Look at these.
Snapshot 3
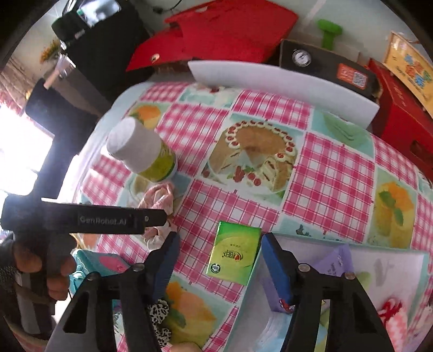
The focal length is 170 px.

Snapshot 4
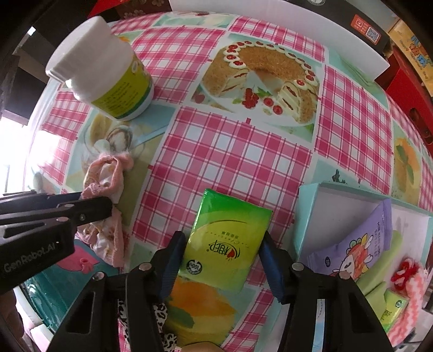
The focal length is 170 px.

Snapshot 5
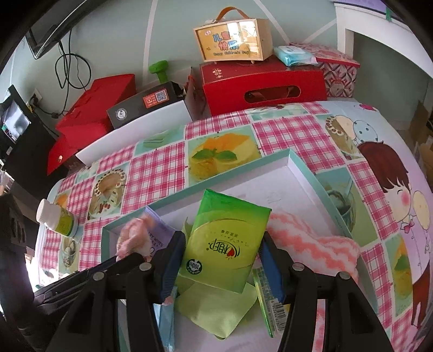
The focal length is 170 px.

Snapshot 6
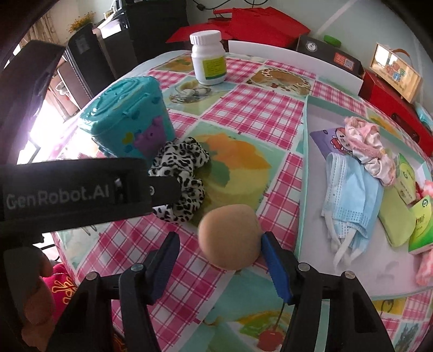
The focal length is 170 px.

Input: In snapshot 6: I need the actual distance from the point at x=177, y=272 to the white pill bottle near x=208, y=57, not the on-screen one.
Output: About 29.1 cm.
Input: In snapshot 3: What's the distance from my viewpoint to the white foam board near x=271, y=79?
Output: The camera is 24.5 cm from the white foam board near x=271, y=79.
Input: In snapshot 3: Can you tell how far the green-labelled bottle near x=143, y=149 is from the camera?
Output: The camera is 16.6 cm from the green-labelled bottle near x=143, y=149.
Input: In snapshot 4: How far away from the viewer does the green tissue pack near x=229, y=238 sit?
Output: Its depth is about 9.5 cm.
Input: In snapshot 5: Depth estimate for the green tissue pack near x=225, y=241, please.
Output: Somewhere near 9.8 cm.
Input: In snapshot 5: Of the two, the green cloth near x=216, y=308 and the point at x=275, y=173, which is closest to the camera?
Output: It looks like the green cloth near x=216, y=308 is nearer.
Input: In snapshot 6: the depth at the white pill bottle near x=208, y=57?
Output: That's 20.1 cm.
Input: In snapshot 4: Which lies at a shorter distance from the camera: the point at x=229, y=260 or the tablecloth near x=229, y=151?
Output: The point at x=229, y=260 is closest.
